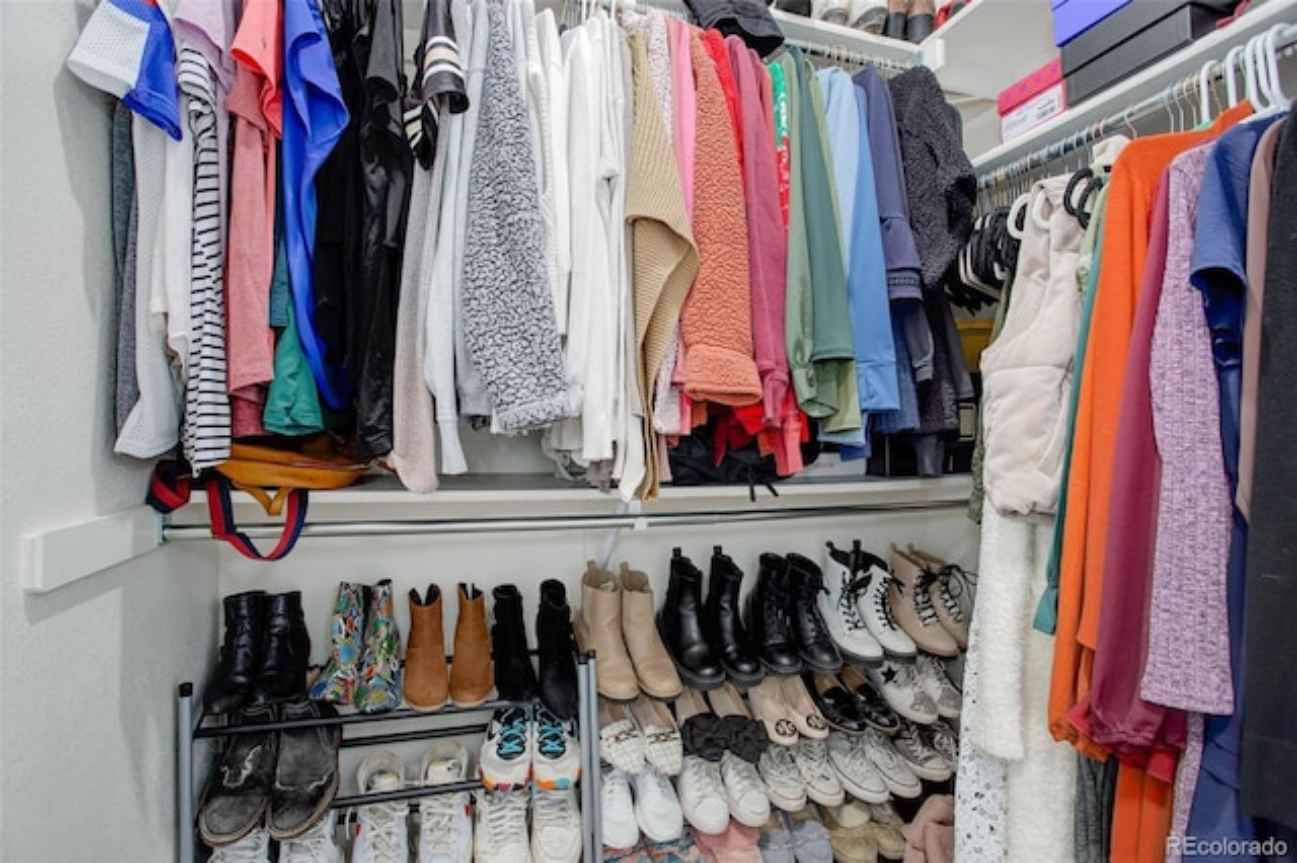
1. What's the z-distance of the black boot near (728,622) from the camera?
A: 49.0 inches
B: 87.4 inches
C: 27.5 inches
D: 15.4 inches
A
